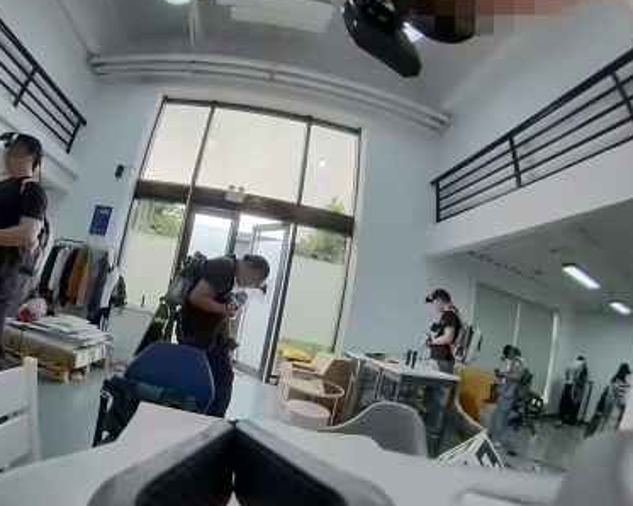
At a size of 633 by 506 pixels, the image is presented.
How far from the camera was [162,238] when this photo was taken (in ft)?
11.016

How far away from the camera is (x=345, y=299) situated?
12.849 ft

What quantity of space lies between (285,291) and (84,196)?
3445 millimetres

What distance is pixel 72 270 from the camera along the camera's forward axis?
221.8 cm

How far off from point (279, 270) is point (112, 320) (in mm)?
2468

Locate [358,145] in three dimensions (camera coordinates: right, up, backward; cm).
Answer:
(79.3, 188.9, -462.1)

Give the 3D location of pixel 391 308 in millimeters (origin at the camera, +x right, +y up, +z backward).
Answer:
(1143, -800, -3917)

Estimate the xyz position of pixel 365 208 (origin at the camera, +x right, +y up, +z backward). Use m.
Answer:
(0.760, 0.690, -4.116)

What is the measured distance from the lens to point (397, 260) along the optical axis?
4099 millimetres

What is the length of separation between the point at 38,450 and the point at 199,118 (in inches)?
191.61

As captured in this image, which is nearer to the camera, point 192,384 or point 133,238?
point 192,384

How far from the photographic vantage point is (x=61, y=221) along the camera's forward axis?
2.607 metres

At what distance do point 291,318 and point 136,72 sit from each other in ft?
15.855

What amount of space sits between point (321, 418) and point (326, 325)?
1.831m

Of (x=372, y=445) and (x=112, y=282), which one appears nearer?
(x=372, y=445)

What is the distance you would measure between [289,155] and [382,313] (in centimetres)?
290.3

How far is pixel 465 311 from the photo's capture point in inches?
171.36

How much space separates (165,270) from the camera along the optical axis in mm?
3263

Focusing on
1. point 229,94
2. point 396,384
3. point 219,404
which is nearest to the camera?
point 219,404

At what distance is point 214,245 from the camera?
3.614m

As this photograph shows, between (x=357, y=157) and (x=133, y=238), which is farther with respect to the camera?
(x=357, y=157)

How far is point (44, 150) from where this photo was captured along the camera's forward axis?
6.783ft

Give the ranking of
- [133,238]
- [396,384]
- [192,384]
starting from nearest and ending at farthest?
[192,384] → [396,384] → [133,238]
